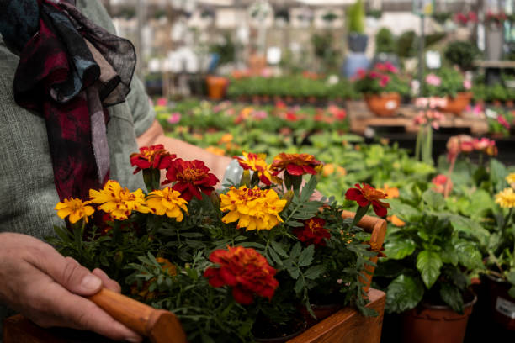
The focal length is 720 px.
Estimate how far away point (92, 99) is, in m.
2.391
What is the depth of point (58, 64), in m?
2.266
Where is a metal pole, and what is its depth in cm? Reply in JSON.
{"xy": [421, 55], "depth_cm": 499.1}
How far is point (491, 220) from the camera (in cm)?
327.7
